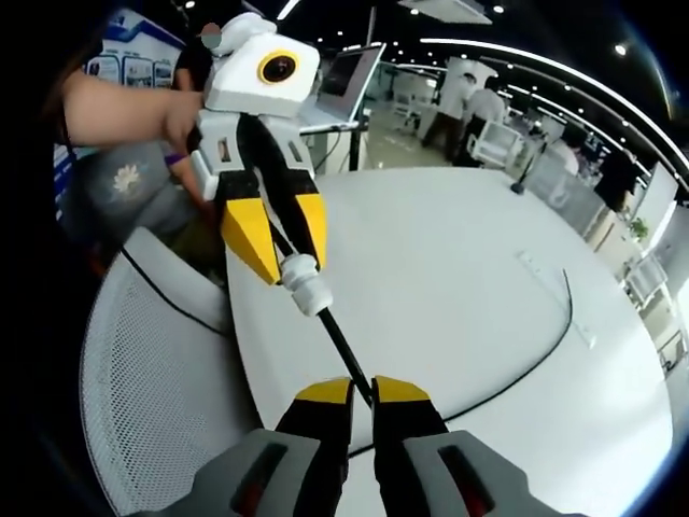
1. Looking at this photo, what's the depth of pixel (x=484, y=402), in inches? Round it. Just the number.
9
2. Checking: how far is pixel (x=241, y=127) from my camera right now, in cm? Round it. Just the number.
13
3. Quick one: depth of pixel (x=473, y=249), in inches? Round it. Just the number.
17
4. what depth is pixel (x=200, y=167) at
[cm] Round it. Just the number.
10
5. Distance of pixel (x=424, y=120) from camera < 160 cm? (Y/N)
N
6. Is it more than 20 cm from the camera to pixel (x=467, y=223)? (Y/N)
Y
